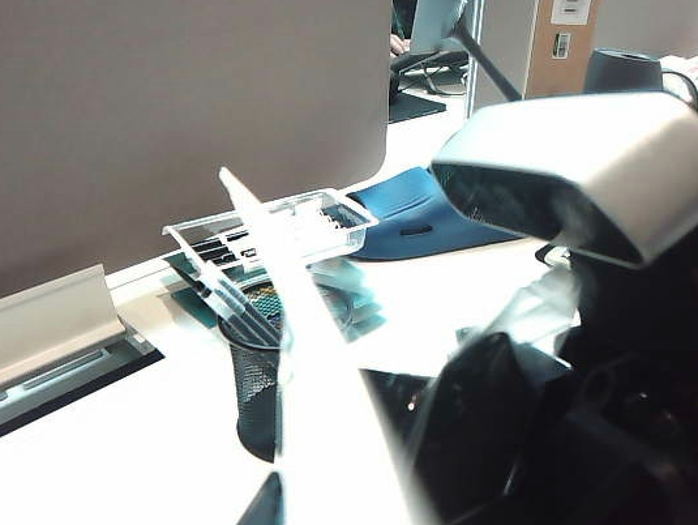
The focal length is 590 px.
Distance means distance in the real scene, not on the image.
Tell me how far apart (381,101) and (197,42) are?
28.2 cm

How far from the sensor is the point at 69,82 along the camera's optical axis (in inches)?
19.74

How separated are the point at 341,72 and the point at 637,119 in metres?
0.629

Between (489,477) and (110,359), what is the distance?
44.6 cm

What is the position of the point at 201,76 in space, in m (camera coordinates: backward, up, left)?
(-0.584, 0.183, 0.145)

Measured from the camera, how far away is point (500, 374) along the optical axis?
0.140 metres

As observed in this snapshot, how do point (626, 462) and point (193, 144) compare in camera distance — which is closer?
point (626, 462)

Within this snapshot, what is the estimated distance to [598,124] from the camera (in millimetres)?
118

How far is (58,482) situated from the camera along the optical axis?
0.400 m

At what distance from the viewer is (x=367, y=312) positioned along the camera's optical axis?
55.1cm

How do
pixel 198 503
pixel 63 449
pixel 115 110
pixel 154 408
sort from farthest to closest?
pixel 115 110
pixel 154 408
pixel 63 449
pixel 198 503

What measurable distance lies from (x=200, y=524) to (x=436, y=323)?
275 millimetres

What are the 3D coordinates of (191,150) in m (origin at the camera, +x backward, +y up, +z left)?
(-0.607, 0.114, 0.162)

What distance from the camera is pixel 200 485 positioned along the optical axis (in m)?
0.396

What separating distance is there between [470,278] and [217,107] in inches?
12.52

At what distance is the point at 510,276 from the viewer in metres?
0.629

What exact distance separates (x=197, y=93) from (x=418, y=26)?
78.6 centimetres

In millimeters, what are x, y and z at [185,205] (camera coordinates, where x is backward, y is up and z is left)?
(-626, 60, 172)

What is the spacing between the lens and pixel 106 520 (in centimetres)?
37.3

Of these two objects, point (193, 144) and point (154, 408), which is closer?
point (154, 408)

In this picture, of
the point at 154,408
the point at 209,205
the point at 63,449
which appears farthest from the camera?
the point at 209,205

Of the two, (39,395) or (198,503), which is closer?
(198,503)

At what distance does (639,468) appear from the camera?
0.389 feet
